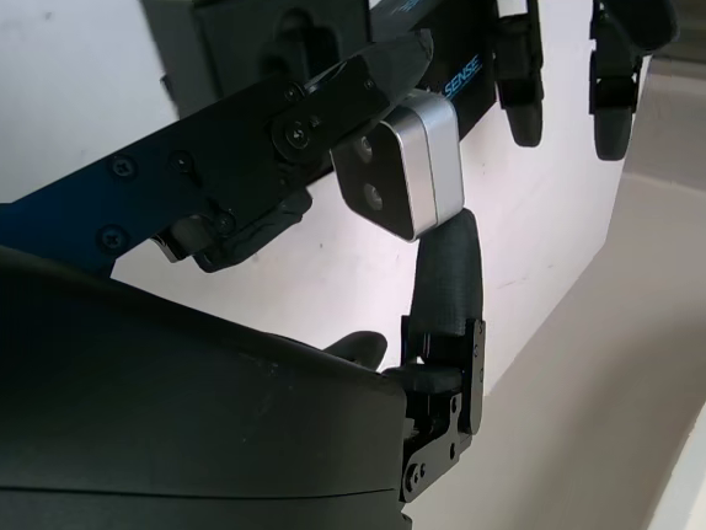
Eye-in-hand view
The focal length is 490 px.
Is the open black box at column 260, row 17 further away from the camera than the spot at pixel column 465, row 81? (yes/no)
No
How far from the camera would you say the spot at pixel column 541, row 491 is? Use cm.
65.0 centimeters
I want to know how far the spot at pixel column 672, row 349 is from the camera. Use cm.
73.9 centimeters
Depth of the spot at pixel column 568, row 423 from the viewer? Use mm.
700 millimeters
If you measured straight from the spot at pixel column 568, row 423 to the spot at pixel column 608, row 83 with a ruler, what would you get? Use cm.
58.5 centimeters
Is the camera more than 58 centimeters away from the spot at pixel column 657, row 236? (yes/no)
Yes
